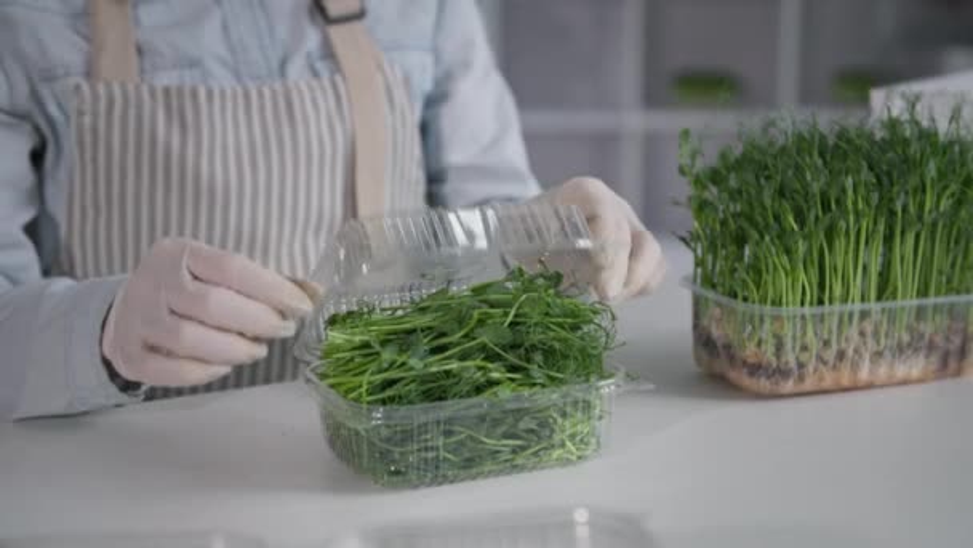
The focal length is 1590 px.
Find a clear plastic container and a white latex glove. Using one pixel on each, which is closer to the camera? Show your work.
Clear plastic container: at (468, 420), depth ≈ 83.8 cm
White latex glove: at (196, 314), depth ≈ 93.5 cm
Depths: 83.8 < 93.5
Answer: clear plastic container
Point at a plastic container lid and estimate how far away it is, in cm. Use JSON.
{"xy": [442, 255], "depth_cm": 97.2}
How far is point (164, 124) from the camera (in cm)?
116.2
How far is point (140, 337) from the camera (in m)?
0.957
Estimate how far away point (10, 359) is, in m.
1.035
